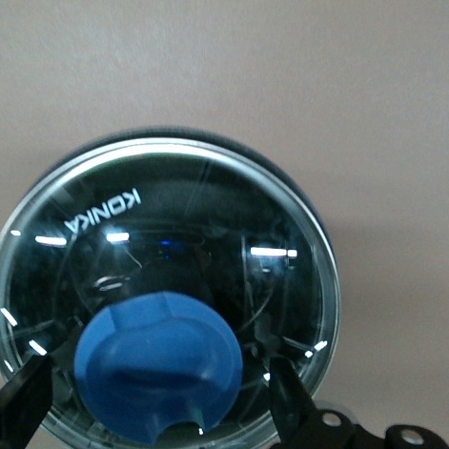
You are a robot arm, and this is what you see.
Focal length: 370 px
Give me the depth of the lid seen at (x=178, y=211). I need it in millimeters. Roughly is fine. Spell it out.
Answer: one hundred fifty-five millimetres
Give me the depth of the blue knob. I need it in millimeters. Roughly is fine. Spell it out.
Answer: one hundred thirty millimetres
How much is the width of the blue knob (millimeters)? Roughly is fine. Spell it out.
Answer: fifty-nine millimetres
